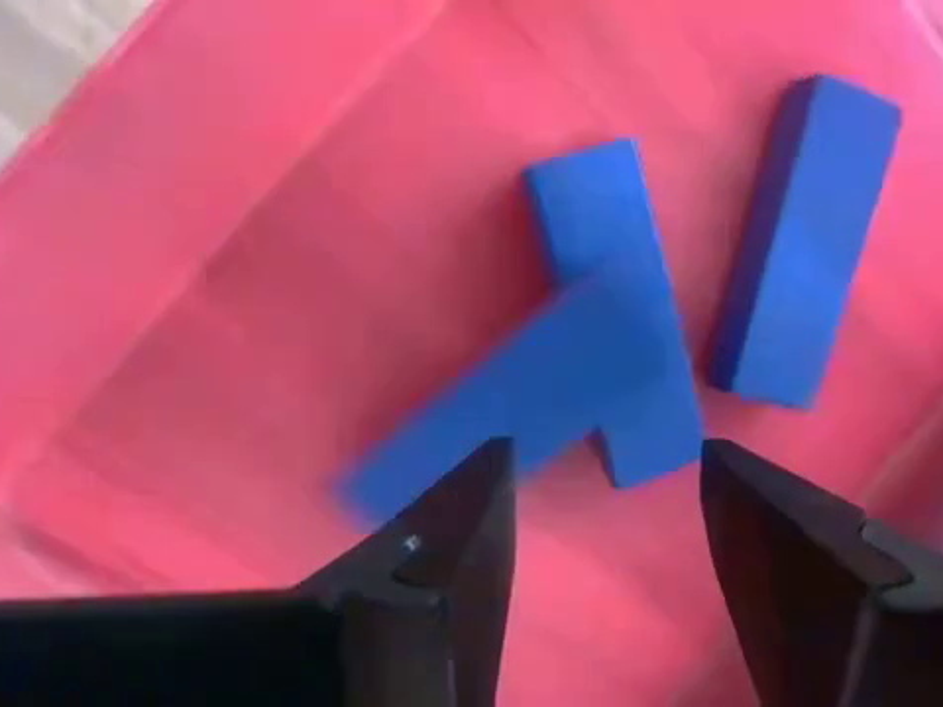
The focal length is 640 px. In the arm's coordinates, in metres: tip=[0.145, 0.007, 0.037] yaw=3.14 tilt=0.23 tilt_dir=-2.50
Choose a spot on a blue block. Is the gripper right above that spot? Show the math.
Blue block: at (837, 124)
Where the gripper would land: (588, 412)
Gap right in the image ≈ 0.055 m
Gap up in the image ≈ 0.061 m
Image right, in the arm's axes = (cos(yaw), sin(yaw)) = (cos(3.14), sin(3.14)) = (-1.000, 0.002)
Image up, in the arm's axes = (-sin(yaw), cos(yaw)) = (-0.002, -1.000)
Move = gap right × image right + gap up × image up = 0.055 × (-1.000, 0.002) + 0.061 × (-0.002, -1.000) = (-0.055, -0.061) m
Goal = tip + move = (0.145, 0.007) + (-0.055, -0.061) = (0.090, -0.054) m
Length of the move = √((-0.055)² + (-0.061)²) = 0.082 m
Lined up (within 0.02 m)? 0.082 ≥ 0.02, so no
